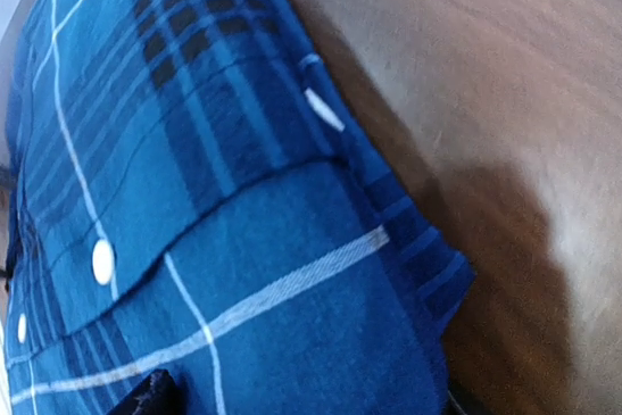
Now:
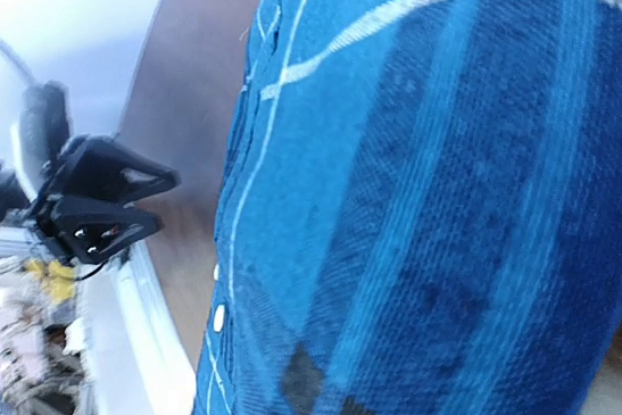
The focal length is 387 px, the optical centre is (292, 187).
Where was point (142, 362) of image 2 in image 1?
out of view
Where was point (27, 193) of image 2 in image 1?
out of view
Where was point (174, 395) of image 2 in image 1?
[1, 390]
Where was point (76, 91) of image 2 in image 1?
out of view
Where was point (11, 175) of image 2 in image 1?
out of view
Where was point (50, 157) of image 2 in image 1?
out of view
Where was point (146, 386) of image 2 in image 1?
out of view
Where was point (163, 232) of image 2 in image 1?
out of view
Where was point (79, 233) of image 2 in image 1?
out of view
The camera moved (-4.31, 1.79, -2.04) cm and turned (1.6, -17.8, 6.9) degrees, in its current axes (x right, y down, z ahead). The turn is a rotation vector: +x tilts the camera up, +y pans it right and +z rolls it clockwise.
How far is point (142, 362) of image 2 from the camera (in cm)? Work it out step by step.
In image 1: out of view, so can't triangulate
Estimated depth ≈ 44.1 cm
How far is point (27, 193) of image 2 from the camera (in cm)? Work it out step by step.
In image 1: out of view, so can't triangulate
Estimated depth ≈ 25.7 cm
